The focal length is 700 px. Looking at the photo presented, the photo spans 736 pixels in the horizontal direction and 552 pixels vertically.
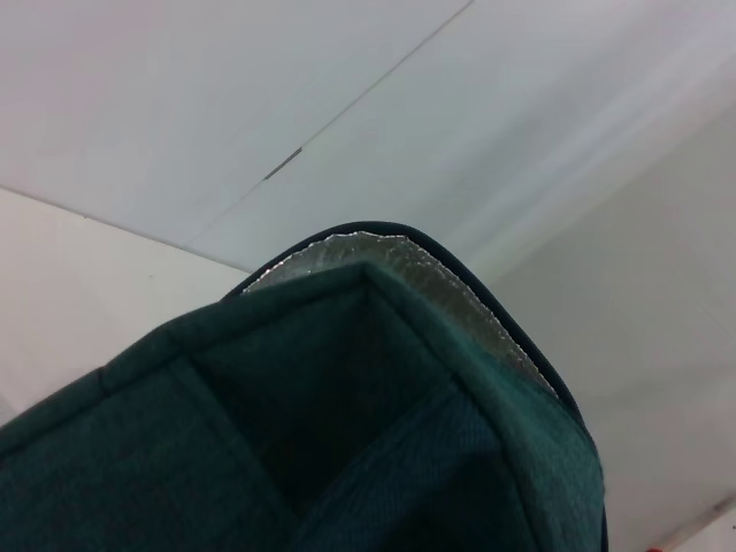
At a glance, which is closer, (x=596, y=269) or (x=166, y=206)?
(x=166, y=206)

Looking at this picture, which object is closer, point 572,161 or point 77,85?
point 77,85

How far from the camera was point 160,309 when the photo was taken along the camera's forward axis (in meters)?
0.53

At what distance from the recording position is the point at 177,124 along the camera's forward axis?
1.615 ft

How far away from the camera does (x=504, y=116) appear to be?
81.7 centimetres

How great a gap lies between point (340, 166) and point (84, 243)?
0.879ft

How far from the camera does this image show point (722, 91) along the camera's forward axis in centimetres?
133.4

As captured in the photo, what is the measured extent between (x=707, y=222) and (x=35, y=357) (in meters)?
1.48

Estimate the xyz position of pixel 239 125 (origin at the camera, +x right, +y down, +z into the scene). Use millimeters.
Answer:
(-92, -117, 535)

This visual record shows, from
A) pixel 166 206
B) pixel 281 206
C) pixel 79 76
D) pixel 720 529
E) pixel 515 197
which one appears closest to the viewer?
pixel 79 76

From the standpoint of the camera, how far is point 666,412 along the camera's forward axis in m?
1.53

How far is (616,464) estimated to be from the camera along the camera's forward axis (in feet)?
5.09

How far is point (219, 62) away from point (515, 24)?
31.8 cm

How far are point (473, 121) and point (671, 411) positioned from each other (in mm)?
1040

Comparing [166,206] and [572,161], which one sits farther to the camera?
[572,161]

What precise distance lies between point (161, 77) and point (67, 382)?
0.20 metres

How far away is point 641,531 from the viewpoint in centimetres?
154.4

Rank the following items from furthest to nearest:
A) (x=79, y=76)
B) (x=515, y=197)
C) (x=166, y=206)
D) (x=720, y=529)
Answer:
(x=720, y=529) > (x=515, y=197) > (x=166, y=206) > (x=79, y=76)

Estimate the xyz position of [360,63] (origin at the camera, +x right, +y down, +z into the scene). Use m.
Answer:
(0.000, -0.172, 0.560)

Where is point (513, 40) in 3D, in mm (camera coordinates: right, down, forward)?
(147, -229, 678)

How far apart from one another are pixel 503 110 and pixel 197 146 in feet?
1.33

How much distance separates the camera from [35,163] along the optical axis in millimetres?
446

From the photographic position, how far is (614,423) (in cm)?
155.5
